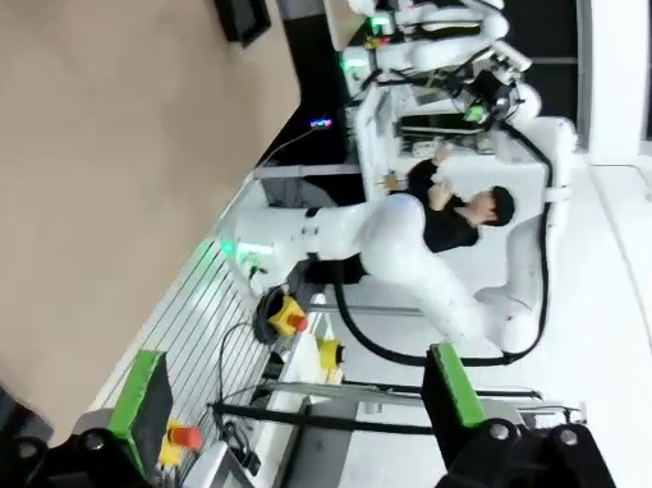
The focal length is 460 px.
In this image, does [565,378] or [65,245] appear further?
[565,378]

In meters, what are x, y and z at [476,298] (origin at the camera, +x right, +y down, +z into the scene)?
(0.356, 0.129, 1.056)

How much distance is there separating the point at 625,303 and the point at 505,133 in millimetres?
3325

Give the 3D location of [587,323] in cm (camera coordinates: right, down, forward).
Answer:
(209.2, 64.7, 327.3)

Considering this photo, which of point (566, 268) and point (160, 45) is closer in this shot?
point (160, 45)

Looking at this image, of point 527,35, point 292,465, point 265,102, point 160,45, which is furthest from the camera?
point 527,35

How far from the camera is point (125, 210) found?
48.2 cm

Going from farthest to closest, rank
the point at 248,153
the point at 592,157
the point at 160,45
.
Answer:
the point at 592,157
the point at 248,153
the point at 160,45

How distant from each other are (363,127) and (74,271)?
69.00 inches

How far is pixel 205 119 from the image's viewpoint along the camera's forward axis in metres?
0.632

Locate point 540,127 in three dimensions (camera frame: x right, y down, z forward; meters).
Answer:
(0.430, -0.229, 0.841)

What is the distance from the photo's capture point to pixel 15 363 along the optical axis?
1.100 ft

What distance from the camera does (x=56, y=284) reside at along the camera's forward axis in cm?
38.7

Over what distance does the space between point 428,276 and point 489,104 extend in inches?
13.88

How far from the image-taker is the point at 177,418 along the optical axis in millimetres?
804

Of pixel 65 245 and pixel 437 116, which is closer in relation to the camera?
pixel 65 245

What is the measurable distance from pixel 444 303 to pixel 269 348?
492 mm

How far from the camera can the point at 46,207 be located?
374mm

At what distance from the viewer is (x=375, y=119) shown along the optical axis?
88.12 inches

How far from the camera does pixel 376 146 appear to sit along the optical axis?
224.5 centimetres

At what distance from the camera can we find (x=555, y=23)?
3.985 metres

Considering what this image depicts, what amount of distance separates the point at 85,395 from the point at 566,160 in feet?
3.016

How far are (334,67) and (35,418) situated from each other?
5.851 ft
